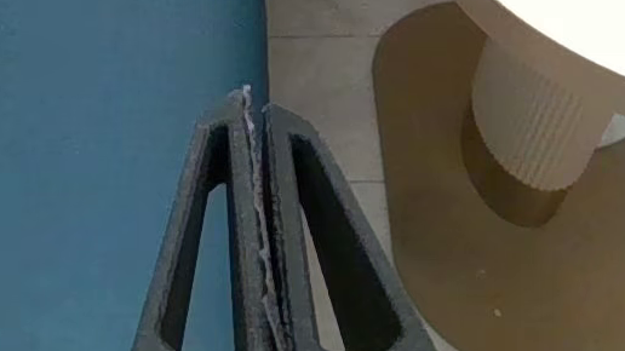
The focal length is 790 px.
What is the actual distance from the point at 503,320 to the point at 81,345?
0.691 m

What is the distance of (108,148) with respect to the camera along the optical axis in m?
0.666

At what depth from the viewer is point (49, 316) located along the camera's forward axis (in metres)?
0.569

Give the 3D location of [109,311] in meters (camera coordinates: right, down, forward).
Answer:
(-0.152, 0.102, 0.576)

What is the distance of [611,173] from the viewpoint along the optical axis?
1.271 meters

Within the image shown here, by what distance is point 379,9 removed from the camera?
1.544m

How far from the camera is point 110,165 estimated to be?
2.151ft

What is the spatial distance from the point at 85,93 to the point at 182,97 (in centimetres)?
9.0

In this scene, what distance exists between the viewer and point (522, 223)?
1.202 m

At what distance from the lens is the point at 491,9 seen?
1.228 ft

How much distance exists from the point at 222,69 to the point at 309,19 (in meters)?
0.819

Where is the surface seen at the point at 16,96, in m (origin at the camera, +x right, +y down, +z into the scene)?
(-0.274, -0.074, 0.697)

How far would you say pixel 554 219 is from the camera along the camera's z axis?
121.2cm

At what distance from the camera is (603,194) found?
1.245 meters

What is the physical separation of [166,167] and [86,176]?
0.223 feet

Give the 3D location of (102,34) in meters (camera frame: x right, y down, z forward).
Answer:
(-0.206, -0.139, 0.751)
